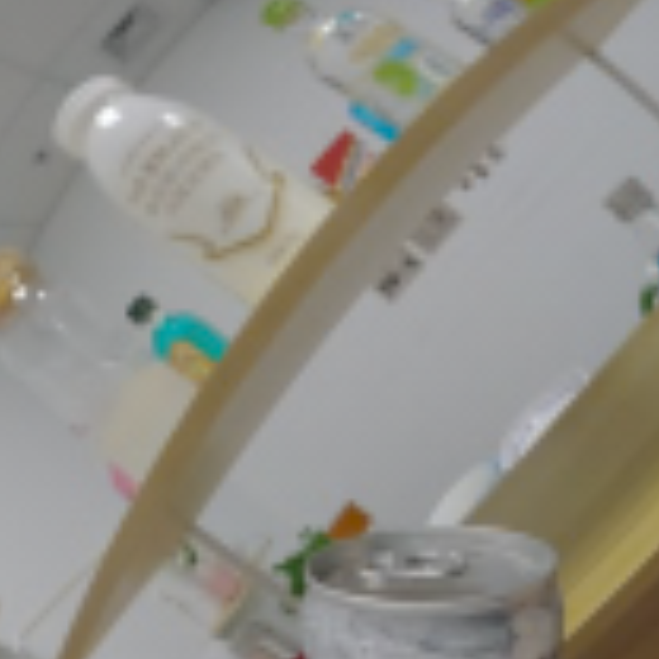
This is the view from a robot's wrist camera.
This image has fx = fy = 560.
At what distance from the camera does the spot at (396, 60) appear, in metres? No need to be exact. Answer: 0.19 metres.
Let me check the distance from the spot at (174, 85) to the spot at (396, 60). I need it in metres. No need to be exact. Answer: 2.25 metres.
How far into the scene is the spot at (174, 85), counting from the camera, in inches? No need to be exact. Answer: 83 inches.
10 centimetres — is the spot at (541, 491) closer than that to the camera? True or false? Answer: False.
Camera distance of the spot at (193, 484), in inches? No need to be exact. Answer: 10 inches.
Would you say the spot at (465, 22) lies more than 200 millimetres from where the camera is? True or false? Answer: True.
